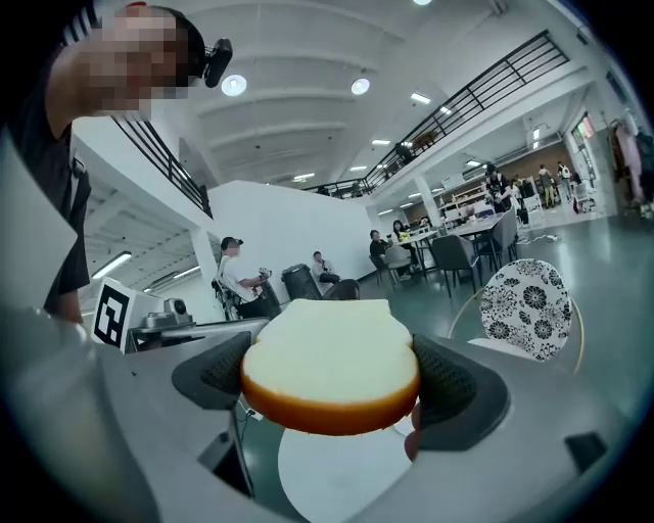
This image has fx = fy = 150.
proximity winner pixel (345, 126) vs pixel (332, 255):
pixel (332, 255)
camera-nearest of pixel (300, 135) and pixel (261, 201):
pixel (261, 201)
distance camera to pixel (287, 258):
3.50 m
pixel (221, 155) z distance from camera:
4.43 m
pixel (376, 243) to pixel (287, 258) straight line:
2.04 m
